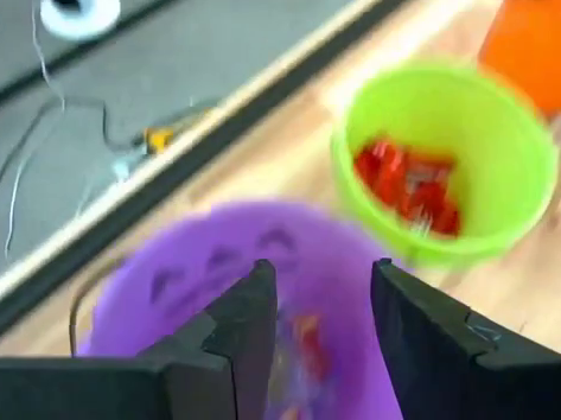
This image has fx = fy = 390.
true distance the purple bucket at (180, 272) to the lime green bucket at (435, 105) = 9 inches
depth to the lime green bucket at (435, 105) = 12 inches
the lime green bucket at (435, 105) est. width = 6 inches
